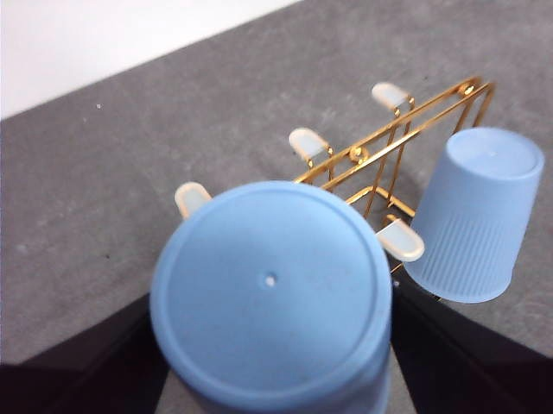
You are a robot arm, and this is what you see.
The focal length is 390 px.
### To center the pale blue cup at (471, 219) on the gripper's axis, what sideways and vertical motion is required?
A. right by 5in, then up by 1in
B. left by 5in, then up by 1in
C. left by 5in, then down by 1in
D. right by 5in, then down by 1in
D

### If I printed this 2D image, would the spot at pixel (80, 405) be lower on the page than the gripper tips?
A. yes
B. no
A

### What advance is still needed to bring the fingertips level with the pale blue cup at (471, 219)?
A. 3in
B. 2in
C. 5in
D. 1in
C

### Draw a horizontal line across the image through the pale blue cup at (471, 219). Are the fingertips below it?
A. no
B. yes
B

